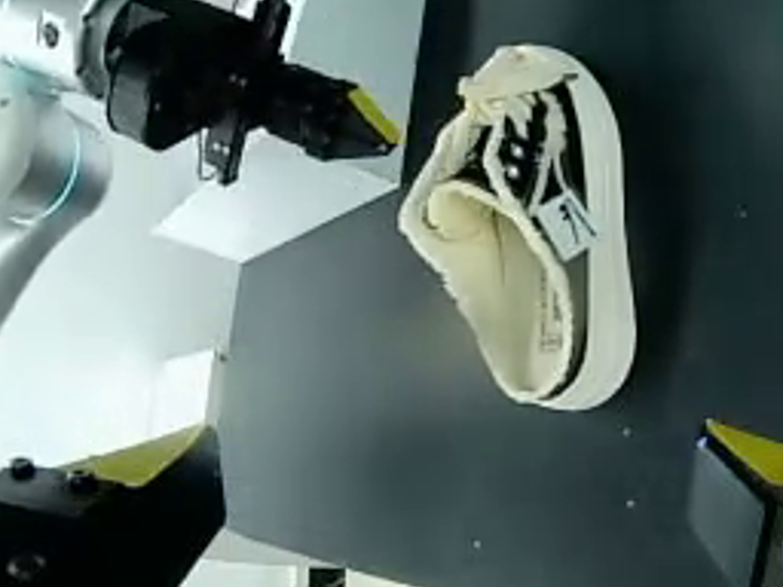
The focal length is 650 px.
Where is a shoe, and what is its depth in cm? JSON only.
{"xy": [533, 218], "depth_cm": 34.4}
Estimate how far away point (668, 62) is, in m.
0.403
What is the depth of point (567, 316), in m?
0.333
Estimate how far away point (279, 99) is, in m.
0.367
